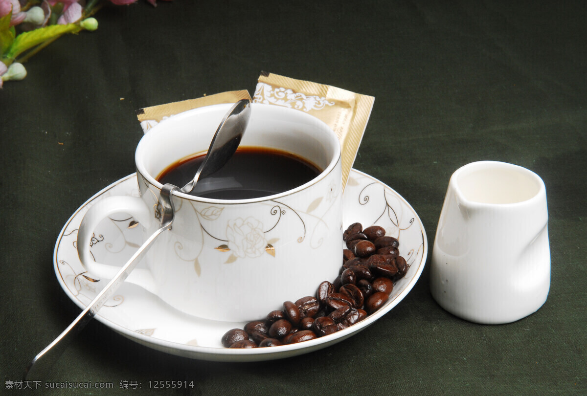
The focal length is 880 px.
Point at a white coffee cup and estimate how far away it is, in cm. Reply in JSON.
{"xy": [232, 231], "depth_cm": 31.6}
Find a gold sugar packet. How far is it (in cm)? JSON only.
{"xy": [321, 108], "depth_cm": 42.3}
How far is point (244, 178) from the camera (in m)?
0.365
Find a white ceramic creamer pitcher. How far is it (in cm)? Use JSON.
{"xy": [492, 244], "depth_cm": 33.8}
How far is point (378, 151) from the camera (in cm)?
50.4
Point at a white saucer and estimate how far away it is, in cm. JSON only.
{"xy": [209, 334], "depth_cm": 33.5}
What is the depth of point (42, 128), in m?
0.493
